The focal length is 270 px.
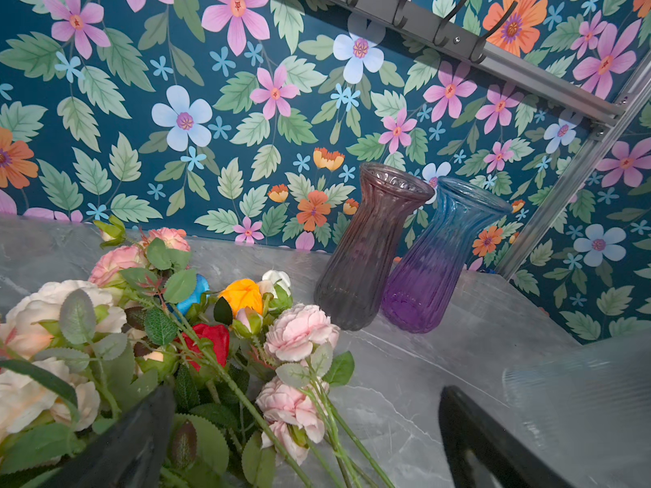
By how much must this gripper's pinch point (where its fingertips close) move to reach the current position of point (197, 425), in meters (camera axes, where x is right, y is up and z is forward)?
(-0.096, -0.084, 0.117)

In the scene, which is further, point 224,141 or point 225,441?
point 224,141

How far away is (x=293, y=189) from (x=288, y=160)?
0.06 m

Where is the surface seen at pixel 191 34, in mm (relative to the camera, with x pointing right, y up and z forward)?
(-187, 273, 371)

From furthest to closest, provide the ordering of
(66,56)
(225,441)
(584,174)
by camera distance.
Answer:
(584,174) > (66,56) > (225,441)

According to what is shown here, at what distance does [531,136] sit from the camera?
620mm

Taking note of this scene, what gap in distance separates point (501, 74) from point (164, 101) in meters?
0.56

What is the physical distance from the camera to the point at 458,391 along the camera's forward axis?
3.71 inches

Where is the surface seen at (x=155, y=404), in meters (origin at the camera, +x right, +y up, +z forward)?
(-0.051, -0.045, 0.078)

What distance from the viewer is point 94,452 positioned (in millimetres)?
60

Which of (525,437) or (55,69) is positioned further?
(55,69)

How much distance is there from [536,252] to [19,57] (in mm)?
1074

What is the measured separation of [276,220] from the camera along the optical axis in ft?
1.80

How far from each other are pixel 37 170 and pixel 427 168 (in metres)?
0.68

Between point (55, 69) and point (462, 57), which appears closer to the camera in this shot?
point (55, 69)

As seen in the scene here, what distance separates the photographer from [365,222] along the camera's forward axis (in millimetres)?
355

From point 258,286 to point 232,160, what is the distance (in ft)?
0.74

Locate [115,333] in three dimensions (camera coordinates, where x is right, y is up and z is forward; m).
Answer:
(-0.185, -0.074, 0.228)

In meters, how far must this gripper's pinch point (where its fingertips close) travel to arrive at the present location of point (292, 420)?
0.16

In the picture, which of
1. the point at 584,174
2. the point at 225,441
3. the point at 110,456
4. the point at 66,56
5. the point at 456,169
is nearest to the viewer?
the point at 110,456

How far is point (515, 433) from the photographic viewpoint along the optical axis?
35.9 centimetres

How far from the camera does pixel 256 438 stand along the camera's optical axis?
22.9cm

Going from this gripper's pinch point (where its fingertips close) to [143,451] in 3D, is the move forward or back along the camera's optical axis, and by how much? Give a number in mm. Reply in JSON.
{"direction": "back", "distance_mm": 22}

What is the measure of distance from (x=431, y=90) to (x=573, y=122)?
1.191ft

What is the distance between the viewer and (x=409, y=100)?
1.668 feet

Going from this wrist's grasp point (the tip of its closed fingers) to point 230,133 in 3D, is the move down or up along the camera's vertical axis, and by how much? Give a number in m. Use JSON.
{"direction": "up", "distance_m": 0.224}

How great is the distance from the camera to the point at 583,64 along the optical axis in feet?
1.85
